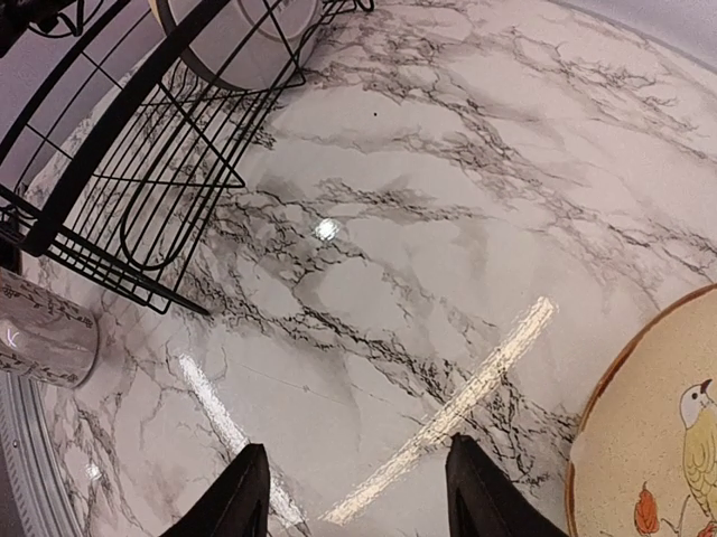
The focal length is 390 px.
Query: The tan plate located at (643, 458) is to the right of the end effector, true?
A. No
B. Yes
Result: B.
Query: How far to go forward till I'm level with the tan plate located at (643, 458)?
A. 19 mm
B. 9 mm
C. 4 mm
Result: A.
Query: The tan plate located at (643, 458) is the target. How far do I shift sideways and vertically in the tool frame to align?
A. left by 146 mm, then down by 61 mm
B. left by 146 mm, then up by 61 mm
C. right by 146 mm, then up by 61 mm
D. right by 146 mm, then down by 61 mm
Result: D.
